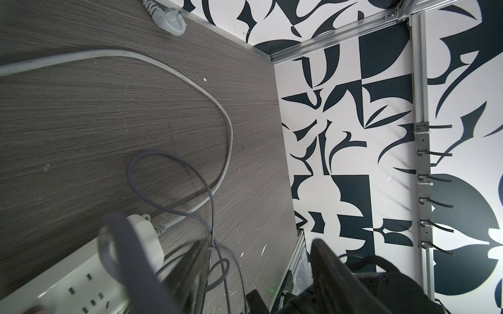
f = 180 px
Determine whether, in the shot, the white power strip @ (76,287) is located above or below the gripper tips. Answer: below
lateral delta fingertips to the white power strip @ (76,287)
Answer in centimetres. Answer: left by 14.9 centimetres
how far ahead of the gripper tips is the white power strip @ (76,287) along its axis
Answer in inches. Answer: 0.8 inches
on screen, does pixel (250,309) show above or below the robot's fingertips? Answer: below
